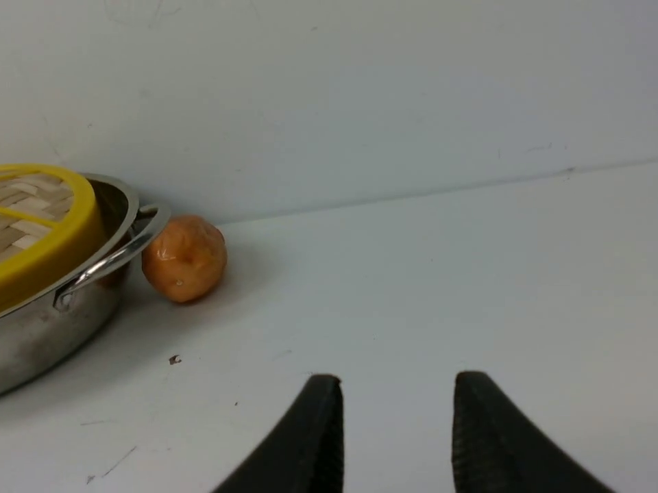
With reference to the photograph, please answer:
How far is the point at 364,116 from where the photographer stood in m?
0.548

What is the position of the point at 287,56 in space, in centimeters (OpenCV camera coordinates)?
(-3.4, -15.8, 52.5)

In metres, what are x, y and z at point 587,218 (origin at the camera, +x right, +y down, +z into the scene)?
(0.210, -0.023, 0.495)

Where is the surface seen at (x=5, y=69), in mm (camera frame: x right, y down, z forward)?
(-264, -145, 535)

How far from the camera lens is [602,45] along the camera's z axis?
50.8 cm

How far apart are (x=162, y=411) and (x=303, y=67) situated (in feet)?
0.983

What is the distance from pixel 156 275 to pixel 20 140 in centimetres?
21.3

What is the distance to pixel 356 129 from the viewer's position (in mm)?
556

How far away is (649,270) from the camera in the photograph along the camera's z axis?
1.380 ft

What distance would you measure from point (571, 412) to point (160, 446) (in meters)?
0.229

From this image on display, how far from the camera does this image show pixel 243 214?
1.982ft

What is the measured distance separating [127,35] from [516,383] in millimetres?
403

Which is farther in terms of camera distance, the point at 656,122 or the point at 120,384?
the point at 656,122

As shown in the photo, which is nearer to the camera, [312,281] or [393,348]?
[393,348]

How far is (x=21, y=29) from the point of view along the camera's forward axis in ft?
1.706

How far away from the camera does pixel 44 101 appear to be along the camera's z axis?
54.8 centimetres

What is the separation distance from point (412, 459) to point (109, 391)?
20.9cm

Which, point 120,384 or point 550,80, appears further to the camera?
point 550,80

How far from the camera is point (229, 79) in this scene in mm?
536

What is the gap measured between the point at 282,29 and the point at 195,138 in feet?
0.411

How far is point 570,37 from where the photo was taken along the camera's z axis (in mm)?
506
